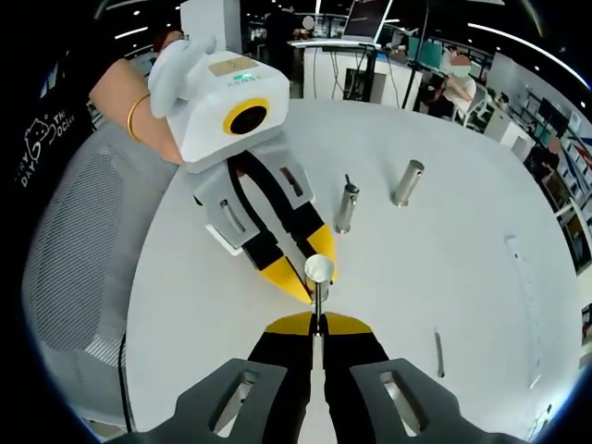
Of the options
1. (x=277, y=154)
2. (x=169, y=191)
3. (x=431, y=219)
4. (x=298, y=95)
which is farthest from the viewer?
(x=298, y=95)

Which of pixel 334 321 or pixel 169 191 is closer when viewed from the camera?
pixel 334 321

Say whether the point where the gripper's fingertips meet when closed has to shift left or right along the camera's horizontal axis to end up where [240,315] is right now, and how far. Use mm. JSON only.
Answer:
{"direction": "left", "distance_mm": 67}

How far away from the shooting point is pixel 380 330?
0.514 ft

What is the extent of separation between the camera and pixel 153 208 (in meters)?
0.26

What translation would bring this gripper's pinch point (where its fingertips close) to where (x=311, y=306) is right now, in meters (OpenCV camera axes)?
(-0.001, 0.013, 0.045)

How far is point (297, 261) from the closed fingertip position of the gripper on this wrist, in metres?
0.08

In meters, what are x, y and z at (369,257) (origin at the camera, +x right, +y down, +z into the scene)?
(0.065, 0.033, 0.200)

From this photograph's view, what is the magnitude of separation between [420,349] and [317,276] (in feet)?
0.46

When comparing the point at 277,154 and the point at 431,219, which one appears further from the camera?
the point at 431,219

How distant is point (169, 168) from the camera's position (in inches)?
10.90

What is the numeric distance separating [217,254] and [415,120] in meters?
0.55

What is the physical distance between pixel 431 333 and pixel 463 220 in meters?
0.18

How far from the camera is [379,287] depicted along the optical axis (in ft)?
0.59

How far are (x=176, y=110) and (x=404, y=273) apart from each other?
0.24 meters

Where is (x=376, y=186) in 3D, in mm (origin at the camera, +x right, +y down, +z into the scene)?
(97, -56, 260)

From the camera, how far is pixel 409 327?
0.511 feet

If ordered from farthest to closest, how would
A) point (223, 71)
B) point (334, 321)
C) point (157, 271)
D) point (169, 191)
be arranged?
point (169, 191)
point (157, 271)
point (334, 321)
point (223, 71)

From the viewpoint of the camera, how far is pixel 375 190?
0.26 m

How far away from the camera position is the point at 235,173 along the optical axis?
0.13 metres

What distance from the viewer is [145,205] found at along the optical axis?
0.25 meters

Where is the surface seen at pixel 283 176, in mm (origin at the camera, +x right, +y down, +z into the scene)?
(-18, -38, 145)

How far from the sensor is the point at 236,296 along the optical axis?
17.4 cm

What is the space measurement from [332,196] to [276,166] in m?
0.12

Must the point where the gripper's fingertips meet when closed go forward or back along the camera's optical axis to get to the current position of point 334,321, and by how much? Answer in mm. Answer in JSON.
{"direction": "back", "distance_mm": 29}

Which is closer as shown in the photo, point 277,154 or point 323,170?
point 277,154

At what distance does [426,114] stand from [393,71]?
26.94 inches
